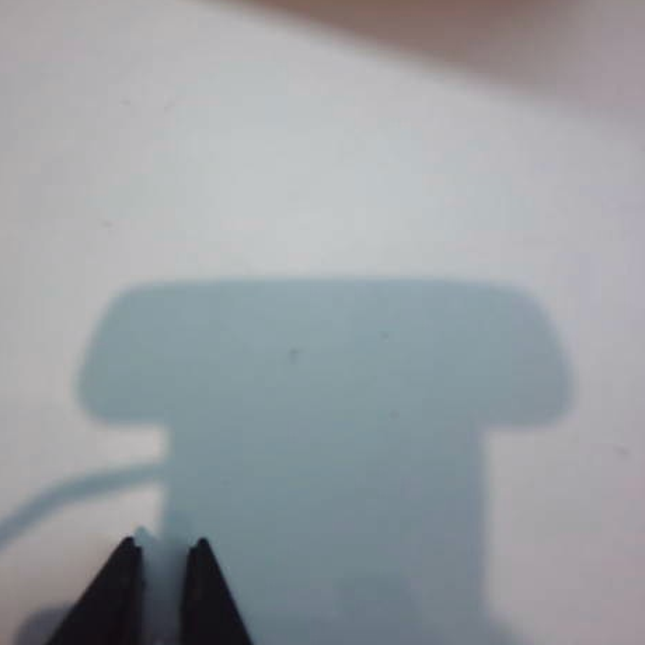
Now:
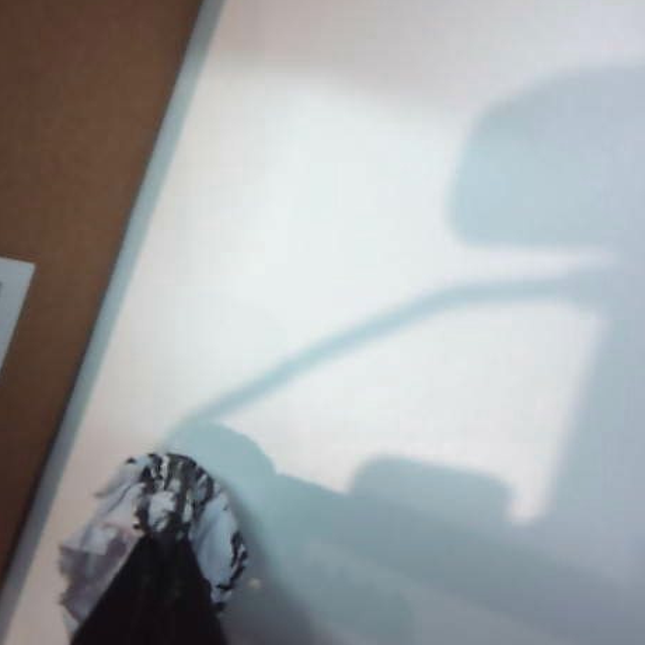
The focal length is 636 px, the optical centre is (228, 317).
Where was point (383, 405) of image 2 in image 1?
out of view
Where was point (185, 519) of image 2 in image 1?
out of view
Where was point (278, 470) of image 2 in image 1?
out of view
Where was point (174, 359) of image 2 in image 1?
out of view
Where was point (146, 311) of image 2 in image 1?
out of view
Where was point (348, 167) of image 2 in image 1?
out of view
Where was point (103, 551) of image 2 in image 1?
out of view
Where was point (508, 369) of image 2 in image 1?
out of view
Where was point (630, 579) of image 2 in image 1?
out of view
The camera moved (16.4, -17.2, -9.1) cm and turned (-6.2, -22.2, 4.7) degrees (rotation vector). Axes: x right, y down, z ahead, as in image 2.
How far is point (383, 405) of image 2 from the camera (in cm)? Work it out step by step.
Same point in image 1: out of view, so can't triangulate
Estimated depth ≈ 12.0 cm
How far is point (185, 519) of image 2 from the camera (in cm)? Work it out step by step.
Same point in image 1: out of view, so can't triangulate
Estimated depth ≈ 11.3 cm
